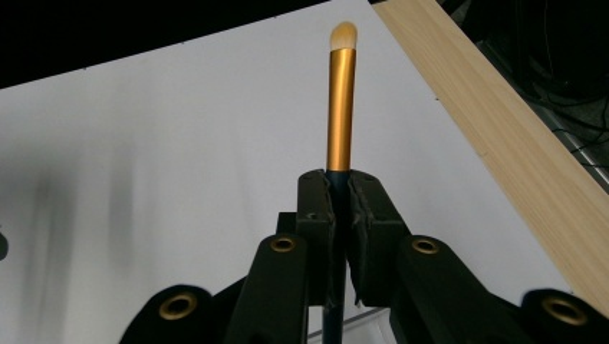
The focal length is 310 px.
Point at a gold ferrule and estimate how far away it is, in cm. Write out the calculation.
Location: (343, 55)
Edge pixels: (337, 170), (343, 50)
Apparent size = √((343 − 337)² + (170 − 50)²) = 120 px
Real size ≈ 3.5 cm
Distance from the camera = focal length × real size / apparent size = 310 × 3.5 / 120 = 9.0 cm
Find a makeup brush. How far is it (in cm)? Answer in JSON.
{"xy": [345, 73], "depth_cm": 9.0}
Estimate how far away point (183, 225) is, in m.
0.28
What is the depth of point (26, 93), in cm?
37.3
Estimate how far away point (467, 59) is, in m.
0.39
